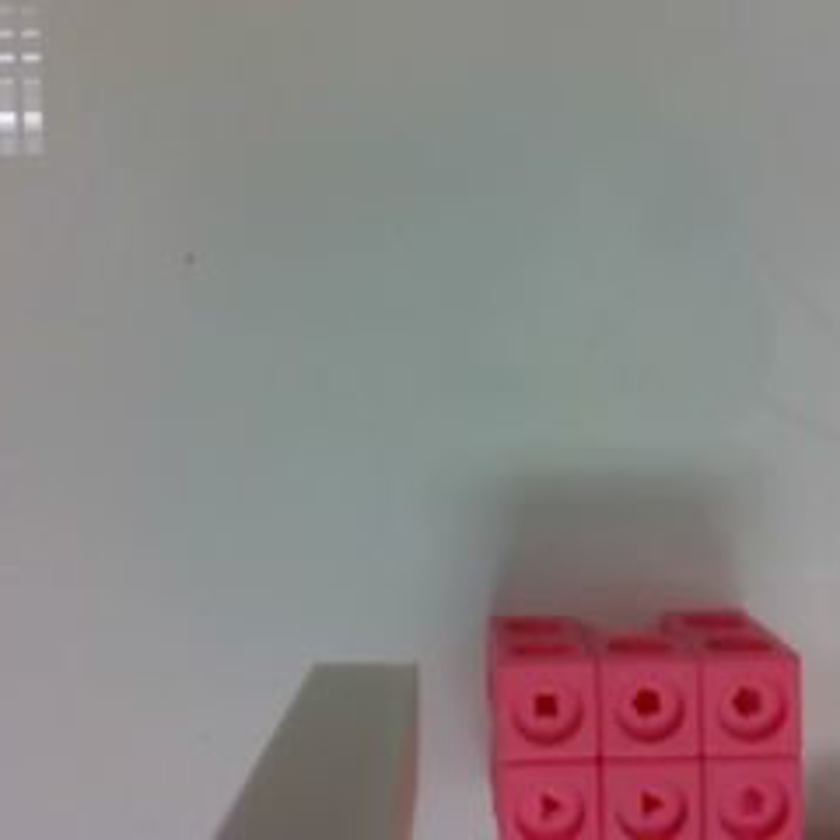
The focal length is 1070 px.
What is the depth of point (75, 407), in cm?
24.0
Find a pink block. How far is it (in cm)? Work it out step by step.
Position in the image: (645, 673)
Edge pixels: (645, 638), (645, 757)
Apparent size = 757 - 638 = 119 px
Actual size ≈ 2.3 cm
Depth = focal length * actual size / apparent size = 1070 * 2.3 / 119 = 20.7 cm
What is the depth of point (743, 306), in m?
0.24
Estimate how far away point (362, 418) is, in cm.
24.1
